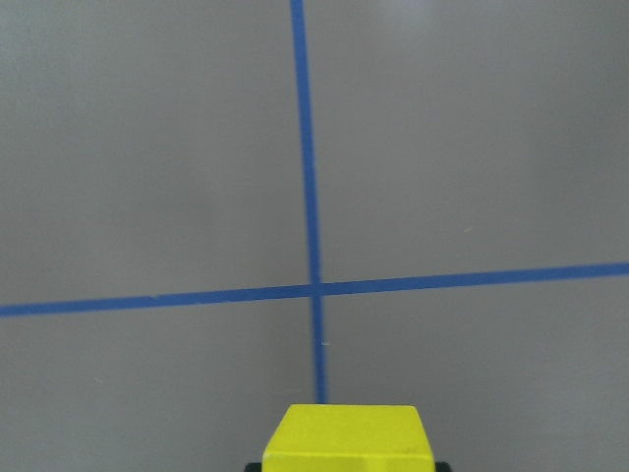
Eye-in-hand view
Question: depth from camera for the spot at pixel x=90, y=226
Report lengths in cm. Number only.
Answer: 37.4

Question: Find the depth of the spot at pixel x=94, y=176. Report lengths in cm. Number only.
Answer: 37.2

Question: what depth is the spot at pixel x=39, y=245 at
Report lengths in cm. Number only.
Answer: 37.8

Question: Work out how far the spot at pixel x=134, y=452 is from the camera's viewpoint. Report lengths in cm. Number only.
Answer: 38.1

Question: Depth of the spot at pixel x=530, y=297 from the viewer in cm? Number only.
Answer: 35.6

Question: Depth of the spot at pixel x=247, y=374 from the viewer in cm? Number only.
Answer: 37.3

